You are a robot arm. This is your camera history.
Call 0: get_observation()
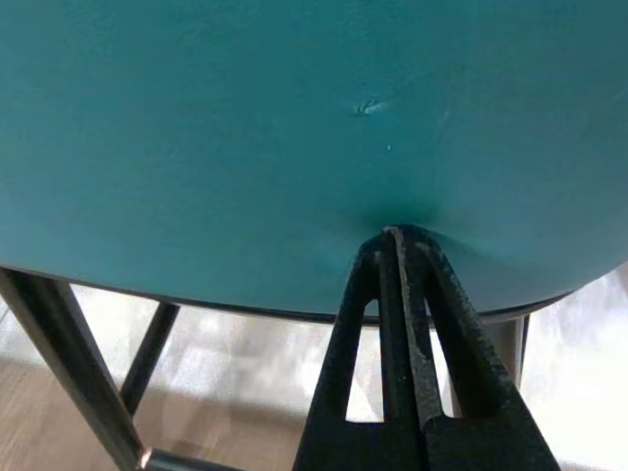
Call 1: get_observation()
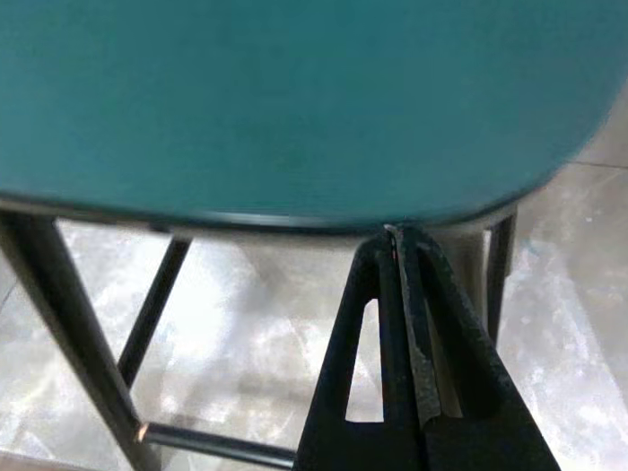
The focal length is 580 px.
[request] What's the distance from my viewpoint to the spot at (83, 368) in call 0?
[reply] 17.7 inches.
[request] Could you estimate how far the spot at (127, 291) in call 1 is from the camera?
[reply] 35.0 inches.
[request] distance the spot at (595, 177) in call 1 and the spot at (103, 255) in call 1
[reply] 31.2 inches.
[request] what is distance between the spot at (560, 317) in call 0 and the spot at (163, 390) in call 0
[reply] 21.2 inches.
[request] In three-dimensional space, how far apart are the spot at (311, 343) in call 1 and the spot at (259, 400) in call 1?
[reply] 4.1 inches.
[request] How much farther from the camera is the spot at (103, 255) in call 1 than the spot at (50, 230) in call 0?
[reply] 31.0 inches.
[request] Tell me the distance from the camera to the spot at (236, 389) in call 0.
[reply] 29.8 inches.
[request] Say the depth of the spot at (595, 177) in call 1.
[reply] 35.6 inches.
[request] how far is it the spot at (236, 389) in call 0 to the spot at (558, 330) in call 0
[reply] 17.0 inches.
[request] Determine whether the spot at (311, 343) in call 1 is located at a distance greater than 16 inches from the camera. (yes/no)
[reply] Yes.
